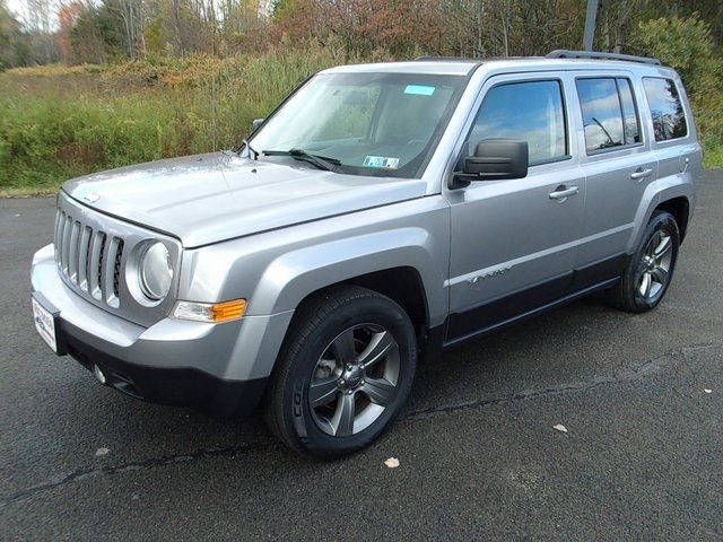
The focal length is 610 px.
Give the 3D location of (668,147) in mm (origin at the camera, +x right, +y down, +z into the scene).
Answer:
(2369, -955, 4746)

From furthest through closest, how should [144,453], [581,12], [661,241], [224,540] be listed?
[581,12]
[661,241]
[144,453]
[224,540]

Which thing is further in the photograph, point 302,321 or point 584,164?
point 584,164

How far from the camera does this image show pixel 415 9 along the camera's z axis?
18891 mm

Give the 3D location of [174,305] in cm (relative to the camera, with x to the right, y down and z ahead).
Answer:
(-73, 13, 239)

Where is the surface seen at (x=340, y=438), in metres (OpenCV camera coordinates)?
(-0.10, 0.79, 2.90)

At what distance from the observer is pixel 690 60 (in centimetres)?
1644

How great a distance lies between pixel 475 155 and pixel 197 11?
85.6 ft

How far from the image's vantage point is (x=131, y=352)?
2.39 metres

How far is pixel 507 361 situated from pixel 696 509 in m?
1.53

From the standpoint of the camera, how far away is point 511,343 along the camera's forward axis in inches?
170

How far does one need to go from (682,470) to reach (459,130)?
198 cm

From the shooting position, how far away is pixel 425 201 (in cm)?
300

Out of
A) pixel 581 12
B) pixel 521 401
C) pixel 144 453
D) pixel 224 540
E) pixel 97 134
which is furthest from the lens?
pixel 581 12

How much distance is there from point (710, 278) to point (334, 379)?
464cm

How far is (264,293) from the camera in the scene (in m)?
2.43

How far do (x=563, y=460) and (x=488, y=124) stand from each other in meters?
1.80

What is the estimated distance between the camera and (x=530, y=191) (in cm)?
350

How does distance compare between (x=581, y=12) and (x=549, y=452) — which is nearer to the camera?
(x=549, y=452)

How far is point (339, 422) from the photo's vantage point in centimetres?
289

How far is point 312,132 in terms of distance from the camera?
3758mm

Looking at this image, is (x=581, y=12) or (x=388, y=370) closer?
(x=388, y=370)

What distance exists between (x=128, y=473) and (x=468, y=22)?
57.9 feet
